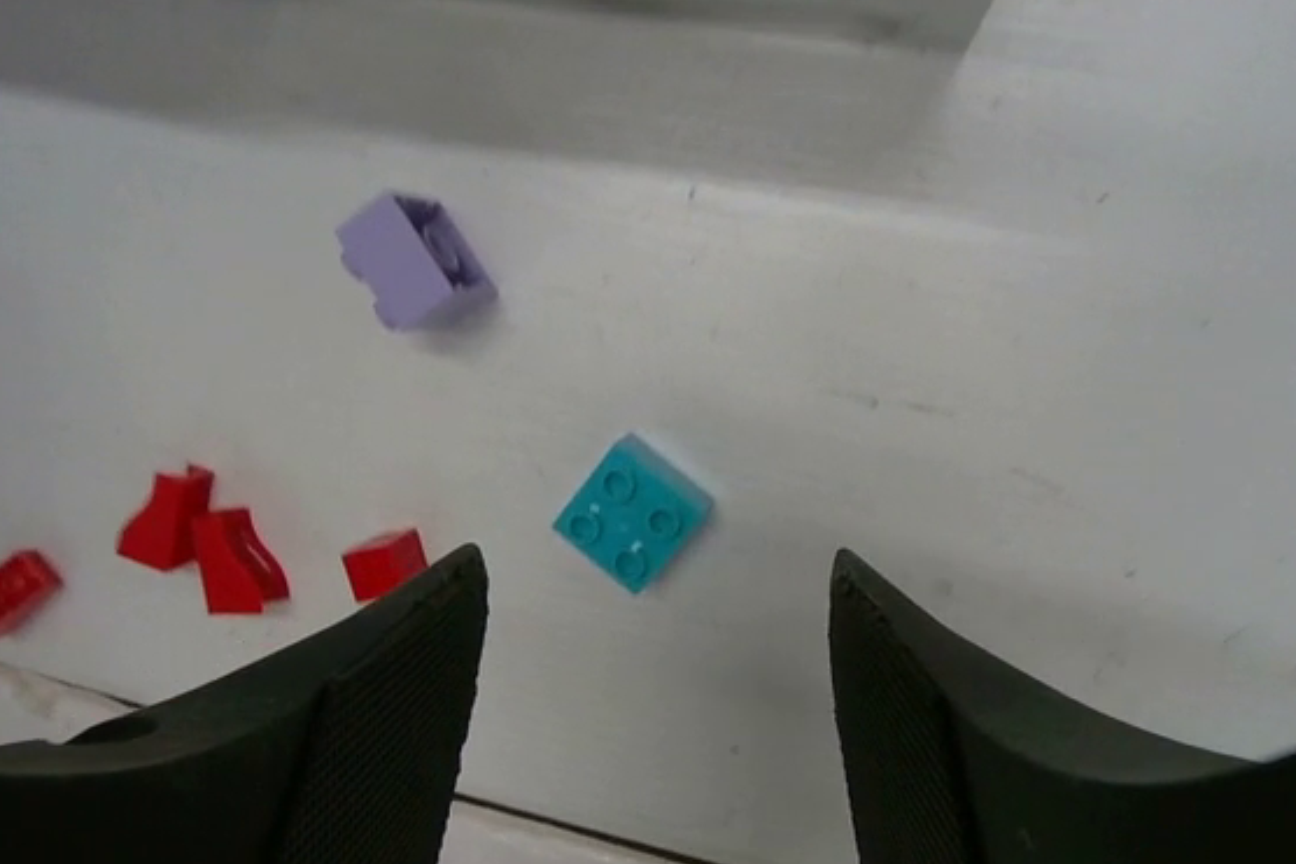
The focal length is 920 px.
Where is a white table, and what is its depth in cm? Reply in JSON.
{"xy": [1159, 364], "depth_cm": 24.1}
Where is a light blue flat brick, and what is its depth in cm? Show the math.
Pixel: (632, 513)
Edges: (597, 564), (674, 467)
Size in pixels = √((674 − 597)² + (564 − 467)²) = 124 px
Real size ≈ 3.5 cm
Distance from the camera = focal length × real size ÷ size in pixels = 920 × 3.5 ÷ 124 = 26.0 cm
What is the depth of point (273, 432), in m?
0.288
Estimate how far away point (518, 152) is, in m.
0.258
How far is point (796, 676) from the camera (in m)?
0.275
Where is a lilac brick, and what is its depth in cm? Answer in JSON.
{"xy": [418, 261], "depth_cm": 23.7}
